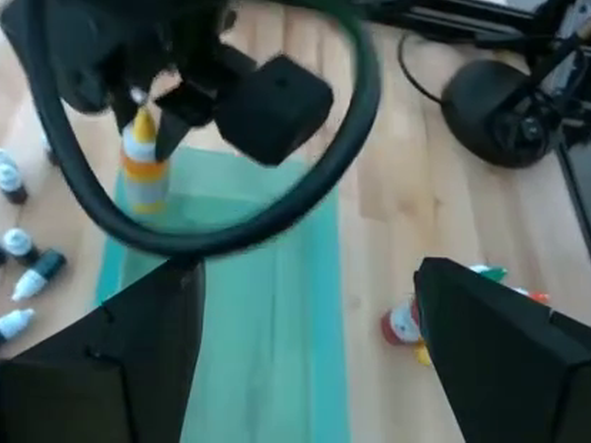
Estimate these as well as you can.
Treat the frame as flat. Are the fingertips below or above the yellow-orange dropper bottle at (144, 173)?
Below.
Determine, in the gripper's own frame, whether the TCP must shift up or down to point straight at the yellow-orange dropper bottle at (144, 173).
Down.
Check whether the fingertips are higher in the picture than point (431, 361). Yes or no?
Yes.
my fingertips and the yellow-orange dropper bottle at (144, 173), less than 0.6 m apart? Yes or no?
Yes.
